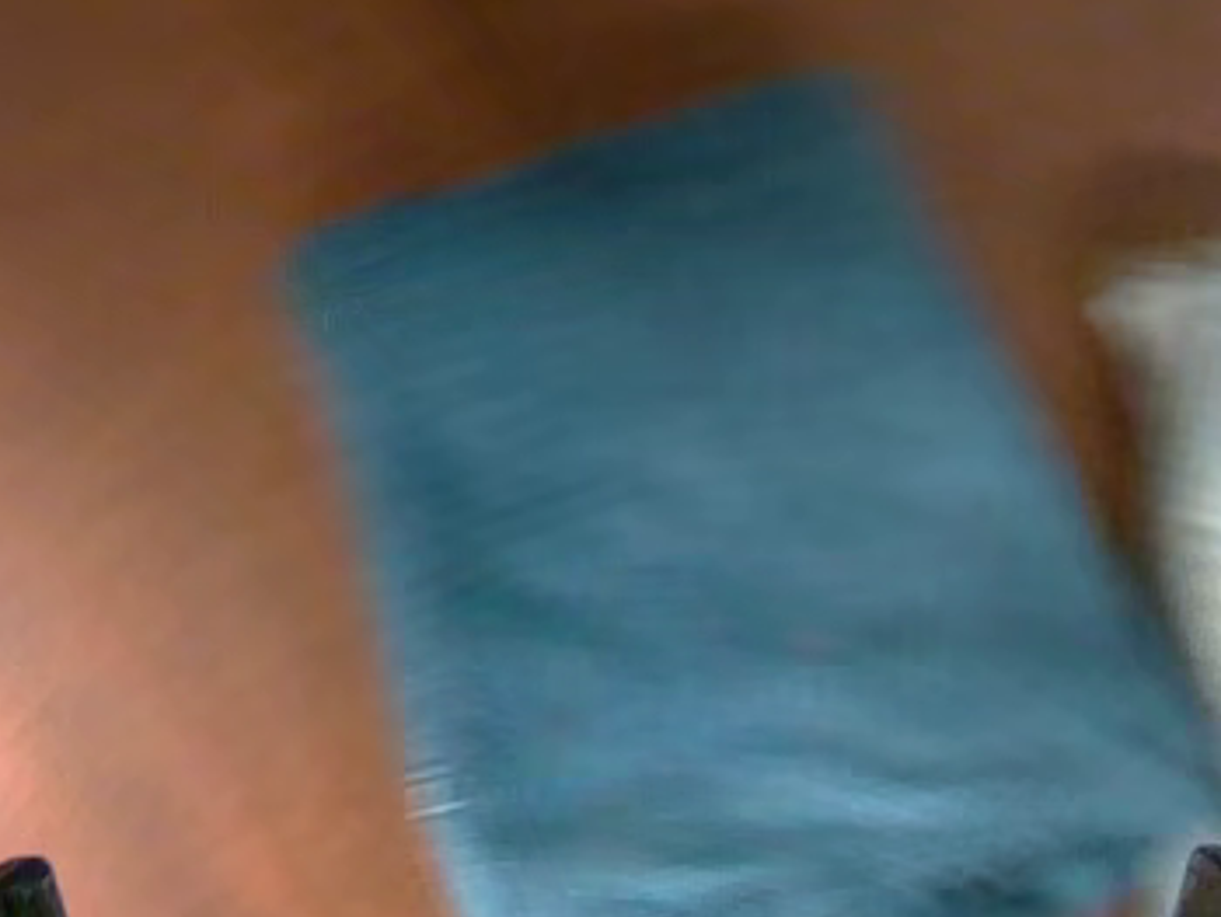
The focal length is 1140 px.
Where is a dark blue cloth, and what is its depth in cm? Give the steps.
Location: (804, 726)
Endpoints: (402, 710), (1075, 489)
Size in the image = √((1075 − 402)² + (710 − 489)²) = 708 px
True size ≈ 17.7 cm
Depth = focal length × true size / size in the image = 1140 × 17.7 / 708 = 28.5 cm
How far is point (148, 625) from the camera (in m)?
0.302
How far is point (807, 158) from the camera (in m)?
0.307
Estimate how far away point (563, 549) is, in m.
0.272
